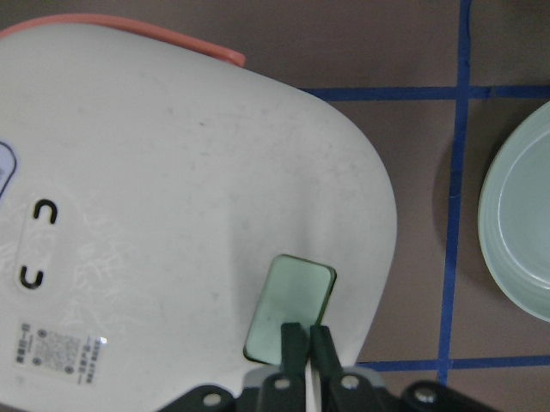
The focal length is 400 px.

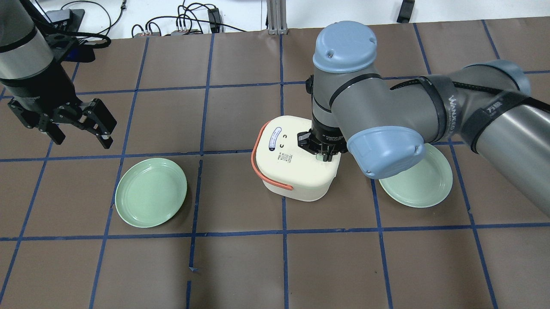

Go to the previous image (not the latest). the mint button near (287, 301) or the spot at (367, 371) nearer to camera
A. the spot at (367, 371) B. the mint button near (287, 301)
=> A. the spot at (367, 371)
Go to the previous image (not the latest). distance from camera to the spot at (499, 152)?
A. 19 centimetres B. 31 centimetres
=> B. 31 centimetres
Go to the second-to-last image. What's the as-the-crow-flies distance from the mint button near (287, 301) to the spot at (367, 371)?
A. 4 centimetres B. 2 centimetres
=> A. 4 centimetres
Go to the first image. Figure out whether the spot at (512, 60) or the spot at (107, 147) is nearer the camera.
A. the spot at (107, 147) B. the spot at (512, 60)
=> A. the spot at (107, 147)
